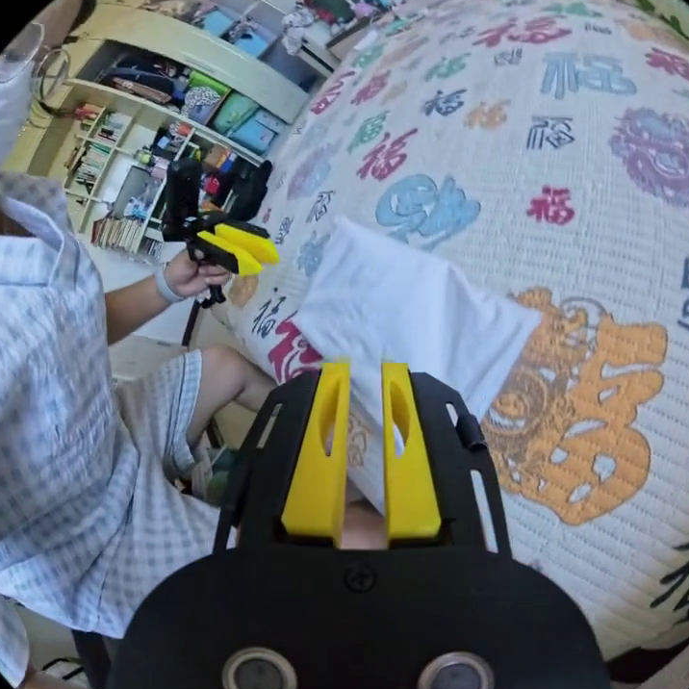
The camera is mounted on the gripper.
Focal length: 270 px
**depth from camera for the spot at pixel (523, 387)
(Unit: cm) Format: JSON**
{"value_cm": 20.2}

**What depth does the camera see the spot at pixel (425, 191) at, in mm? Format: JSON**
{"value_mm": 332}

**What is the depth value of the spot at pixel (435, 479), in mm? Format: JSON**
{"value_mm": 65}

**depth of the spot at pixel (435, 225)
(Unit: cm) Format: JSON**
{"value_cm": 30.8}

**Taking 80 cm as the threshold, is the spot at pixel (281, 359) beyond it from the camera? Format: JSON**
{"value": false}

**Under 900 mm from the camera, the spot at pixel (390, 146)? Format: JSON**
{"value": true}

